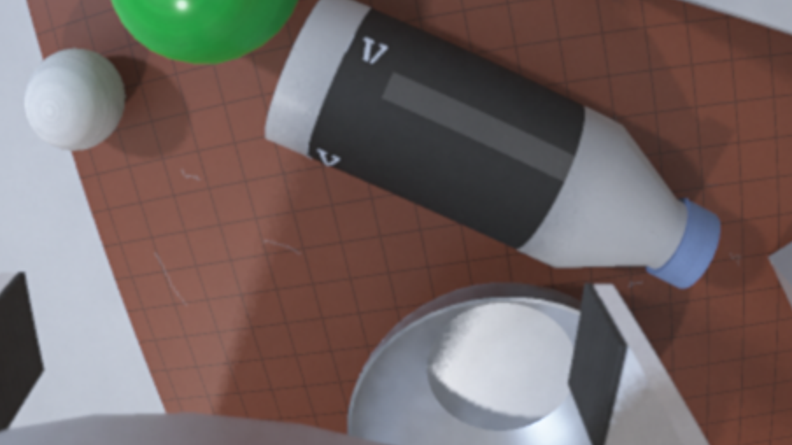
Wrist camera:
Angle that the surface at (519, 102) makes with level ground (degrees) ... 53
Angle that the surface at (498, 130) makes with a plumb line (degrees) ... 63
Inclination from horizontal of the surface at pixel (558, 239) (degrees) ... 25
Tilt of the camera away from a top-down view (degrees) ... 21
